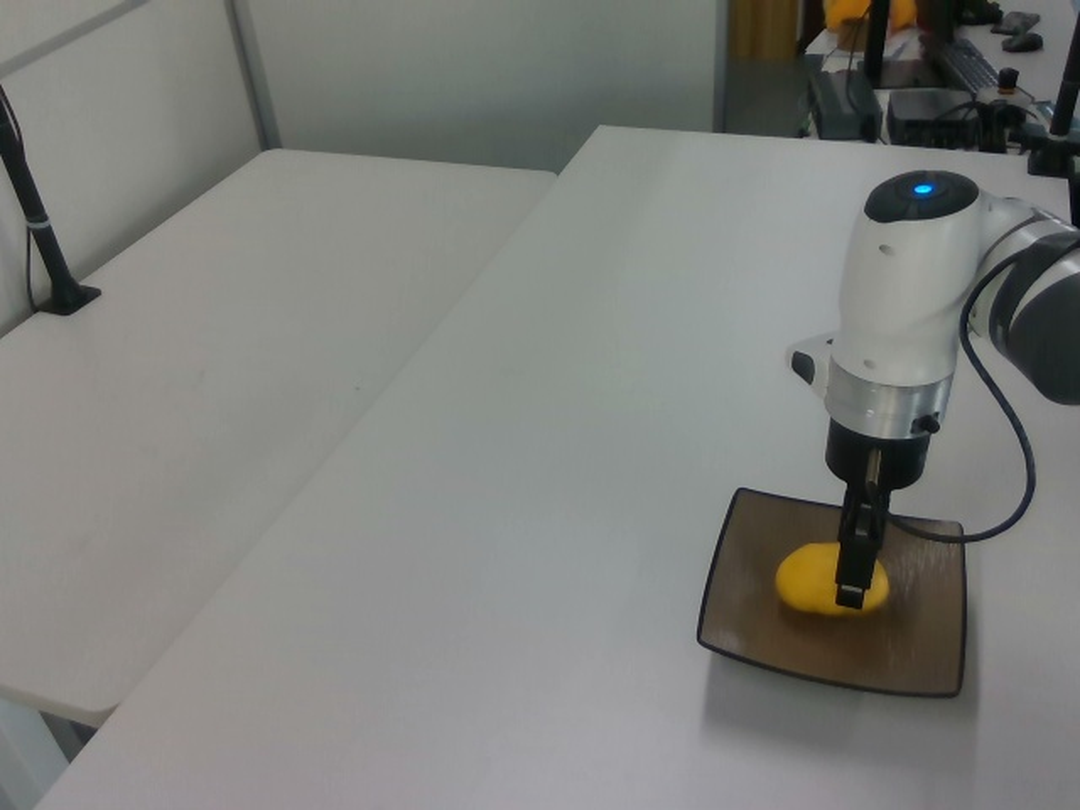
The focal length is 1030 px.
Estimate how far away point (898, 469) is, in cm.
77.2
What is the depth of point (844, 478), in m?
0.795
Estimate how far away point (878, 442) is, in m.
0.786
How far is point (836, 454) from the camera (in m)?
0.795
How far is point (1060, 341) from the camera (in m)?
0.645
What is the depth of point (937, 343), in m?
0.707
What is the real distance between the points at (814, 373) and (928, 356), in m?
0.103
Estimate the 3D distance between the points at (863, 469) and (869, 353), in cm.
10.3
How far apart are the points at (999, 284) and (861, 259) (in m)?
0.094
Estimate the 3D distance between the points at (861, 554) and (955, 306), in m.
0.206
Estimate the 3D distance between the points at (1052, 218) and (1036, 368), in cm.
11.8
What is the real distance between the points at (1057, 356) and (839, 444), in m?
0.180
